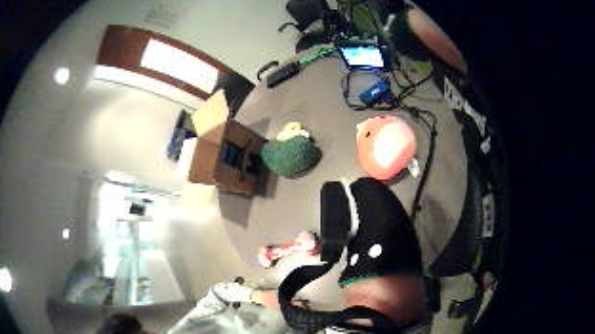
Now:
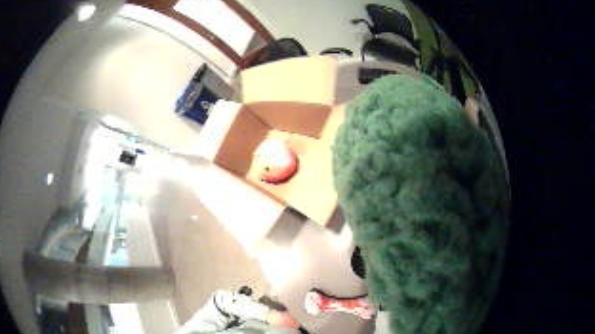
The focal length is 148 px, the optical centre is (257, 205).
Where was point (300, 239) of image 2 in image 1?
[252, 216]
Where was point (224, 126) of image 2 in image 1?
[190, 156]
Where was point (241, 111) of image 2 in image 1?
[198, 143]
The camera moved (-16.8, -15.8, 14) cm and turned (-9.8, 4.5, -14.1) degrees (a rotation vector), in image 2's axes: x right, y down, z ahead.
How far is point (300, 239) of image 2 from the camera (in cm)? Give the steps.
In image 1: (252, 216)
Lens distortion: small
With the camera's turn undone = (252, 216) rotated by (9.8, -4.5, 14.1) degrees = (241, 188)
Disparity in x = 241 - 300 = -59 px
Pixels from centre = 241 - 257 = -16 px
Depth = (focal length · move right - pixels from centre · move ahead) / disparity = (148 · (-16.8) - (-16) · 14) / (-59) = (-2486.4 - (-224)) / (-59) = -2262.4 / (-59) = 38.3 cm
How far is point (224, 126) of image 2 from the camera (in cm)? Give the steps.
In image 1: (190, 156)
Lens distortion: too large to triangulate
Depth ≈ 39.1 cm
